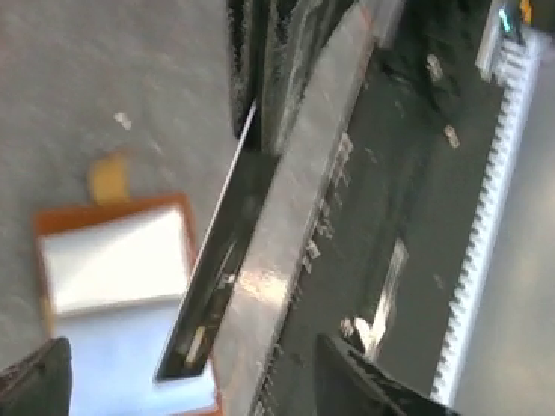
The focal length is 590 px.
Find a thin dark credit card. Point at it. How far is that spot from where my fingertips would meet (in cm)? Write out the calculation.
Where the fingertips would meet: pixel (190, 351), depth ≈ 14.9 cm
Thin dark credit card: pixel (217, 264), depth ≈ 15.4 cm
Ahead = object depth − fingertip depth = 15.4 − 14.9 = 0.5 cm
Right of the fingertips ≈ 0.7 cm
Down from the fingertips ≈ -2.2 cm
Distance = √(ahead² + right² + down²) = √(0.5² + 0.7² + (-2.2)²) = 2.4 cm
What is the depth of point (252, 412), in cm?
39.3
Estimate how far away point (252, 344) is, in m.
0.401
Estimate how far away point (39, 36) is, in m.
0.416
